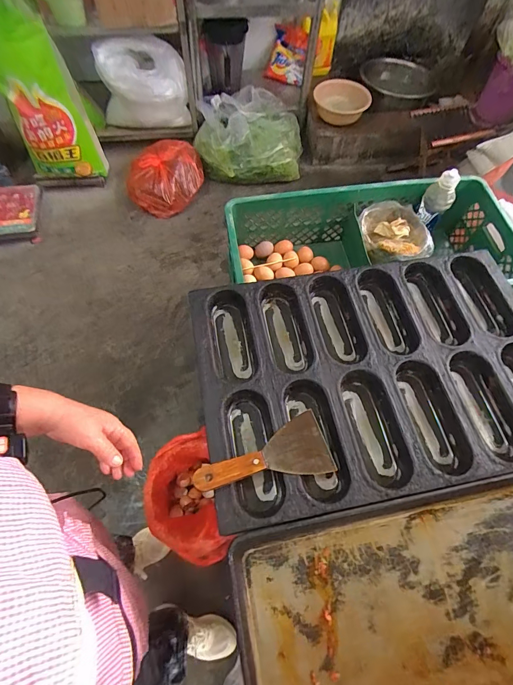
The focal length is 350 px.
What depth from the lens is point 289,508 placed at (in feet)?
1.573

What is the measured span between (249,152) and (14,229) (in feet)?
3.564

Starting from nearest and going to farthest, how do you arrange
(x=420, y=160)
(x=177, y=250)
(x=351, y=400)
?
(x=351, y=400) → (x=177, y=250) → (x=420, y=160)

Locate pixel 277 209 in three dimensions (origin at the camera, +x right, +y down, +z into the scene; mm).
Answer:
(51, -325, 866)

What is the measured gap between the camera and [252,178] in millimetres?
1841

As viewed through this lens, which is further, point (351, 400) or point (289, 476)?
point (351, 400)

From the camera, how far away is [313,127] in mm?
2020

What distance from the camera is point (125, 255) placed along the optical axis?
161.4cm

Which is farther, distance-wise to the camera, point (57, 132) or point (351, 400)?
point (57, 132)

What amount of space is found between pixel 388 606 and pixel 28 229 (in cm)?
174.9

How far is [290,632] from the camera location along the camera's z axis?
1.463ft

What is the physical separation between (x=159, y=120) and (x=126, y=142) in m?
0.220

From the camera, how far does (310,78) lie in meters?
2.004

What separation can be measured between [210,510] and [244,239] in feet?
2.506

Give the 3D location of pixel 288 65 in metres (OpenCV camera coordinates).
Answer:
(0.177, -1.531, 1.954)

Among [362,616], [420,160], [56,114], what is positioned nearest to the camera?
[362,616]

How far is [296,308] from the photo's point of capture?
67.5 cm

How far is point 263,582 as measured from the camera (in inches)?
18.68

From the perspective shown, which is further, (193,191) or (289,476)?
(193,191)

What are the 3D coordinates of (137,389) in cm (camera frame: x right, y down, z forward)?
(-45.6, 18.1, 134.8)

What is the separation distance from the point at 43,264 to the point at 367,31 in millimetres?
2280

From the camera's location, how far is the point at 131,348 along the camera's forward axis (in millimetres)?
1410

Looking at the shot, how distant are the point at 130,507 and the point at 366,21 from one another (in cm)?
280.0
